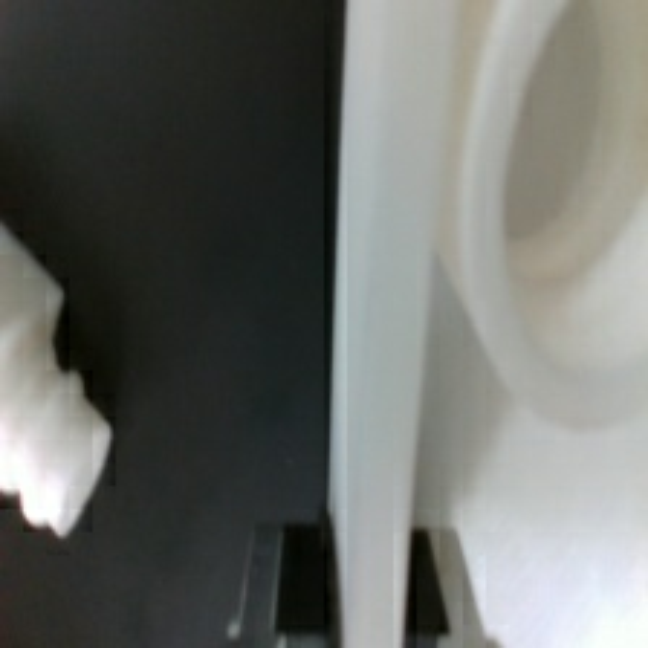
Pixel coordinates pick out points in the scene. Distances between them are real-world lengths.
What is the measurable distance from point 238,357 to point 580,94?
97 mm

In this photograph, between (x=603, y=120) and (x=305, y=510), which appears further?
(x=305, y=510)

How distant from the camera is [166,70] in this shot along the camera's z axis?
0.405 feet

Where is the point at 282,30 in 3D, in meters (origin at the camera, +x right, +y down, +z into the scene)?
(-0.012, -0.042, 0.118)

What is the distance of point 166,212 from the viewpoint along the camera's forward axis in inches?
5.10

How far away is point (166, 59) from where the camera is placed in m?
0.123

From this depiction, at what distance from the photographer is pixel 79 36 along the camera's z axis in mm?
125

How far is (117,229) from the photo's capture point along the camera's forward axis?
0.434 feet

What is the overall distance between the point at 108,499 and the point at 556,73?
14.6cm

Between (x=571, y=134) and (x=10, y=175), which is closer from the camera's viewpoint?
(x=571, y=134)

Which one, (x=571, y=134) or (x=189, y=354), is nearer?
(x=571, y=134)

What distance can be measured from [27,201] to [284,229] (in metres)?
0.077

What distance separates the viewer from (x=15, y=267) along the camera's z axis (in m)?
0.127

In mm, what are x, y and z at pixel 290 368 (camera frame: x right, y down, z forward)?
(-11, 8, 132)

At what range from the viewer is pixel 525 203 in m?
0.116

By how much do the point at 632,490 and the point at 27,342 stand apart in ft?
0.538

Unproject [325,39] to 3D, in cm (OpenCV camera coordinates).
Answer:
(-0.1, -4.0, 11.6)

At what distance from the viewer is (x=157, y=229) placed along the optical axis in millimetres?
131

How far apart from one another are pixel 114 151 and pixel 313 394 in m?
0.068

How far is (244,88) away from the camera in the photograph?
0.398 feet

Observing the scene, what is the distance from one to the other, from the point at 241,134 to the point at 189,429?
0.053 meters
